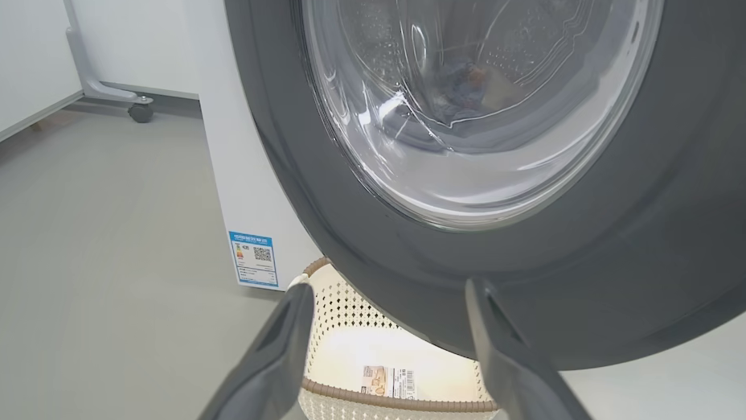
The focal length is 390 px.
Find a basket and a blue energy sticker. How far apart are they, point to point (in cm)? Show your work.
Basket: at (358, 343), depth ≈ 59.0 cm
Blue energy sticker: at (251, 246), depth ≈ 55.4 cm
Offset across the image ≈ 20.9 cm
Depth offset = 59.0 - 55.4 = 3.6 cm
Straight-line distance = √(offset across the image² + depth offset²) = √(20.9² + 3.6²) = 21.2 cm
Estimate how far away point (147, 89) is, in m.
0.96
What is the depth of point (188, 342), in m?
0.54
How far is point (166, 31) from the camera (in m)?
0.87
